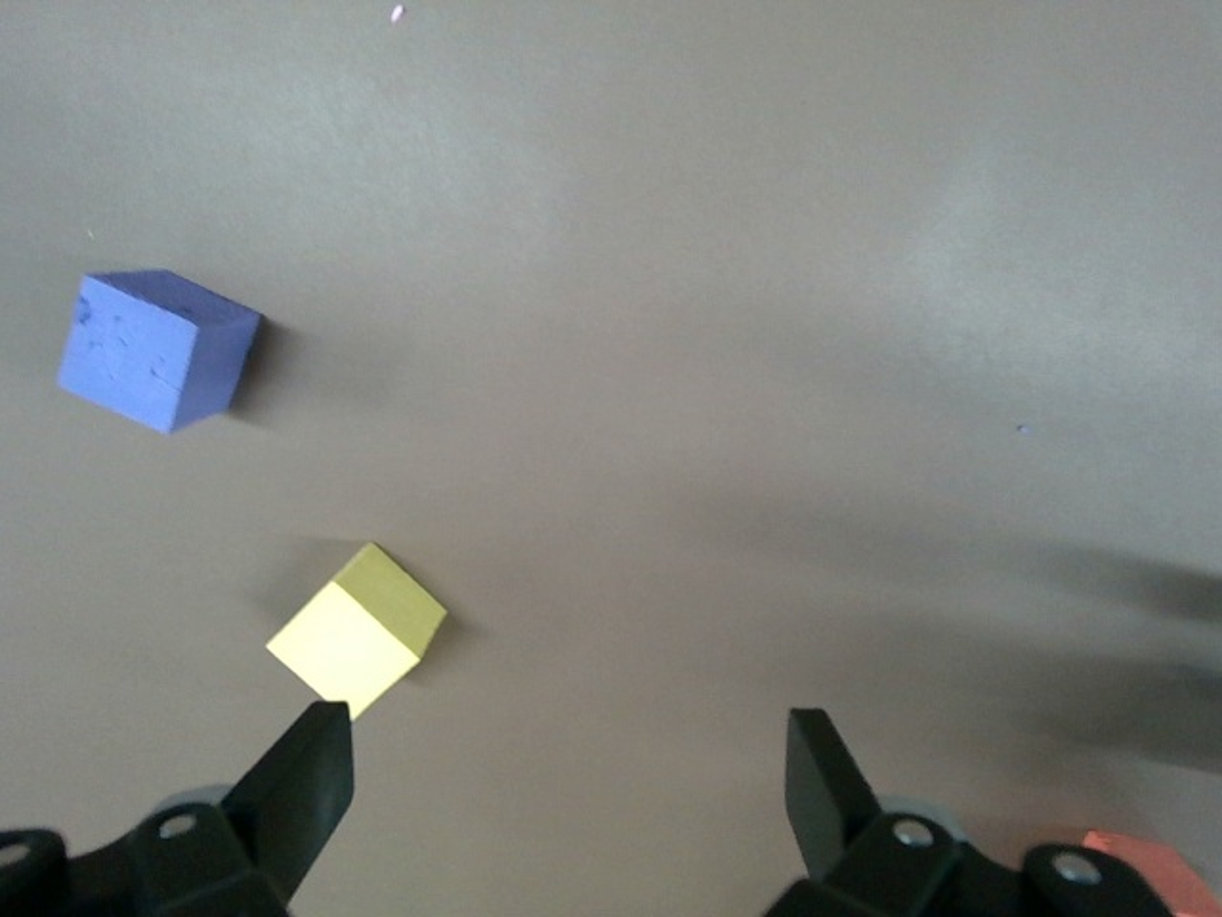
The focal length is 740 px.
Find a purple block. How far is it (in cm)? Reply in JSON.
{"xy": [159, 344], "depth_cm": 36.1}
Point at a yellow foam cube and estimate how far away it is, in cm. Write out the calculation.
Location: (367, 629)
Edge pixels: (310, 685), (414, 581)
Size in the image = √((414 − 310)² + (685 − 581)²) = 147 px
Actual size ≈ 8.0 cm
Depth = focal length × actual size / size in the image = 740 × 8.0 / 147 = 40.3 cm
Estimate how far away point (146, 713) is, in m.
0.490
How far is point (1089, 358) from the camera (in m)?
0.409
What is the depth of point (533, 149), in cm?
38.6
